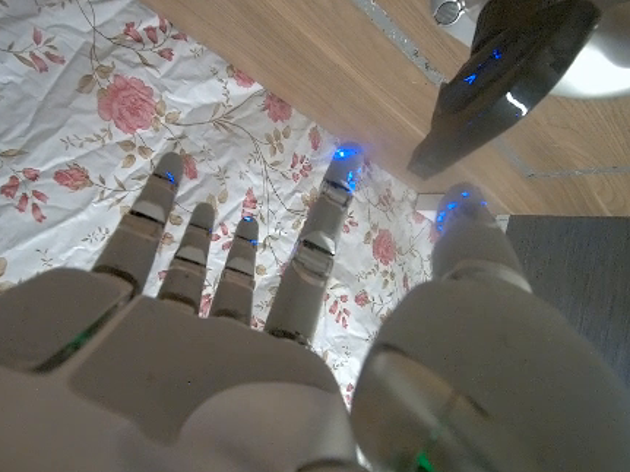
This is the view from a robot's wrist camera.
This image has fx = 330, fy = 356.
**Judging from the image, how far is the spot at pixel (328, 91) from the spot at pixel (414, 114)?
(1) 145 mm
(2) 594 mm
(3) 294 mm
(4) 72 mm**
(1)

**Given the spot at pixel (101, 105) and the spot at pixel (414, 114), return the one closer to the camera.
(1) the spot at pixel (414, 114)
(2) the spot at pixel (101, 105)**
(2)

**Find the depth of the spot at pixel (351, 145).
(1) 1168 mm
(2) 712 mm
(3) 434 mm**
(2)

